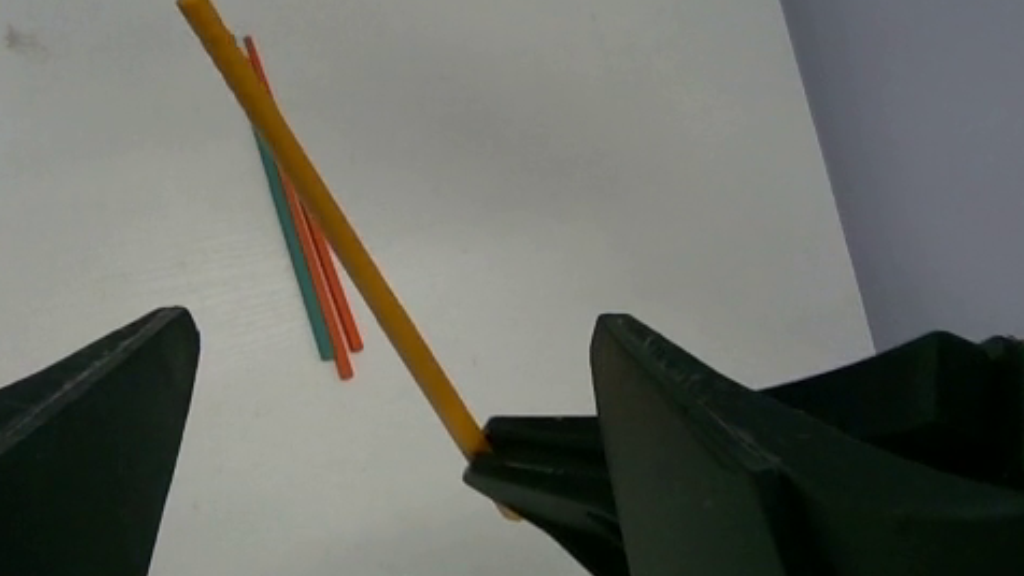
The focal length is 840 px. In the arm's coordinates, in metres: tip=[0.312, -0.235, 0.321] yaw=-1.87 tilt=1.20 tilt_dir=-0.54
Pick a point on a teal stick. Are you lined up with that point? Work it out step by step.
Teal stick: pixel (300, 263)
Spot straight below the gripper: (81, 401)
Error right in the image: about 0.105 m
Error up in the image: about 0.078 m
Image right, in the arm's axes = (cos(yaw), sin(yaw)) = (cos(-1.87), sin(-1.87)) = (-0.295, -0.956)
Image up, in the arm's axes = (-sin(yaw), cos(yaw)) = (0.956, -0.295)
Move = error right * image right + error up * image up = 0.105 * (-0.295, -0.956) + 0.078 * (0.956, -0.295) = (0.044, -0.123) m
Goal = tip + move = (0.312, -0.235) + (0.044, -0.123) = (0.356, -0.358) m
Distance to move = sqrt(0.044^2 + (-0.123)^2) = 0.131 m
Lined up (within 0.02 m)? 0.131 >= 0.02, so no
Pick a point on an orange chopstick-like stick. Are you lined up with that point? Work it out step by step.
Orange chopstick-like stick: pixel (330, 317)
Spot straight below the gripper: (81, 401)
Error right in the image: about 0.123 m
Error up in the image: about 0.050 m
Image right, in the arm's axes = (cos(yaw), sin(yaw)) = (cos(-1.87), sin(-1.87)) = (-0.295, -0.956)
Image up, in the arm's axes = (-sin(yaw), cos(yaw)) = (0.956, -0.295)
Move = error right * image right + error up * image up = 0.123 * (-0.295, -0.956) + 0.050 * (0.956, -0.295) = (0.012, -0.132) m
Goal = tip + move = (0.312, -0.235) + (0.012, -0.132) = (0.324, -0.367) m
Distance to move = sqrt(0.012^2 + (-0.132)^2) = 0.133 m
Lined up (within 0.02 m)? 0.133 >= 0.02, so no
